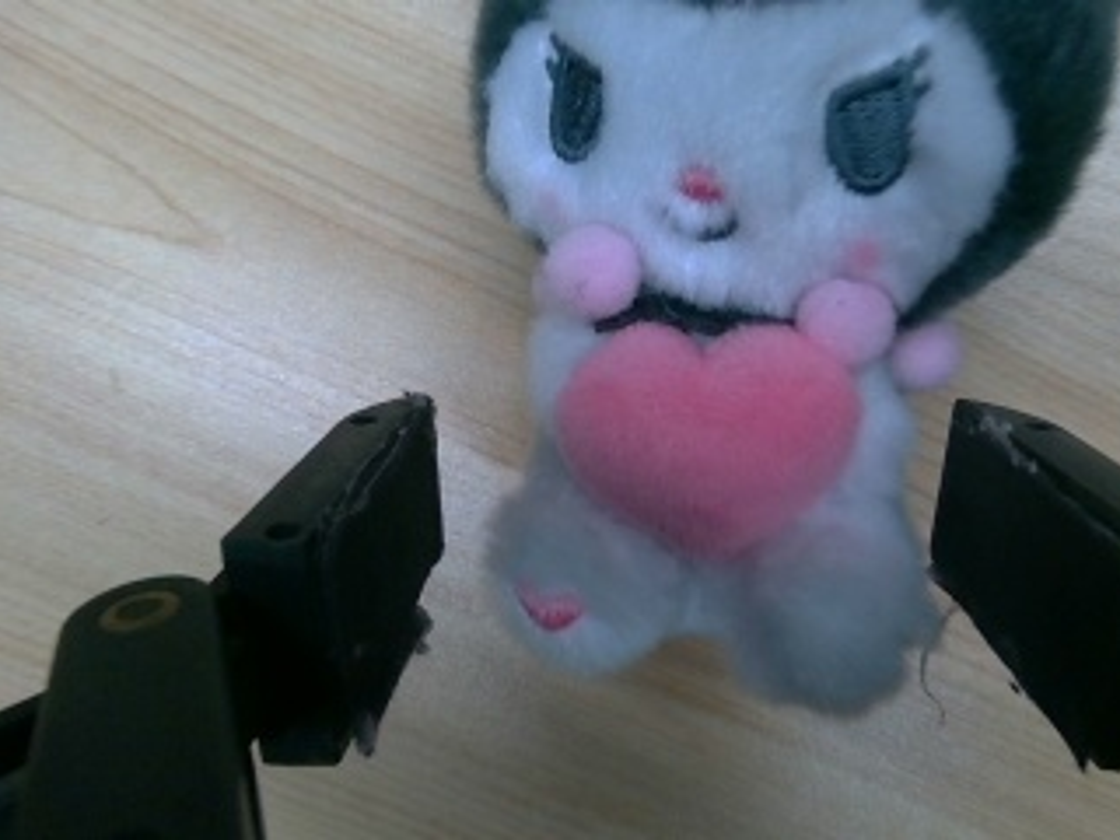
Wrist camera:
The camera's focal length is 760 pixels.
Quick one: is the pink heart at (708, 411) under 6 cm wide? yes
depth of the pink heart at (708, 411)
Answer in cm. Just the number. 7.5
